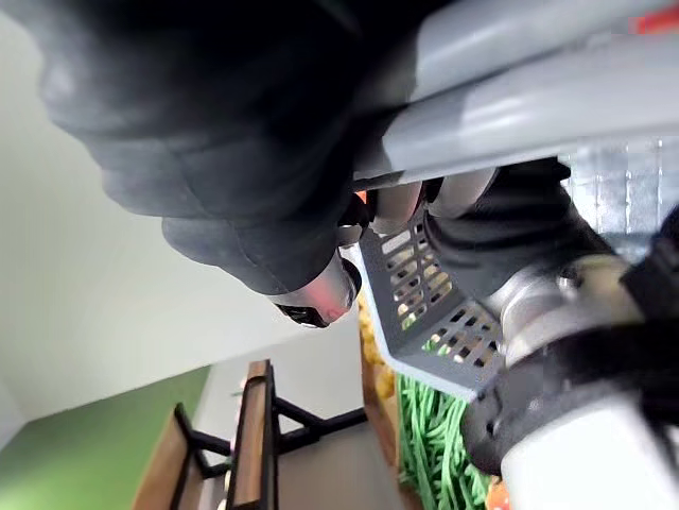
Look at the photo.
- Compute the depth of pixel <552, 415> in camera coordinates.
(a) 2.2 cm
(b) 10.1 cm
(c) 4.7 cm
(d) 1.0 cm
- b
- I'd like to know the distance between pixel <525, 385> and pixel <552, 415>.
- 1.5 cm
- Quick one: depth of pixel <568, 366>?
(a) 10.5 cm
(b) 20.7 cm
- a
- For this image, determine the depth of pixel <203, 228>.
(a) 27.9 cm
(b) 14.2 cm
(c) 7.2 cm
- c
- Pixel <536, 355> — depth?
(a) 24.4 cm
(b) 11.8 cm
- b
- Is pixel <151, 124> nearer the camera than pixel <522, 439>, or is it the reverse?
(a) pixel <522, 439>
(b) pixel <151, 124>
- b
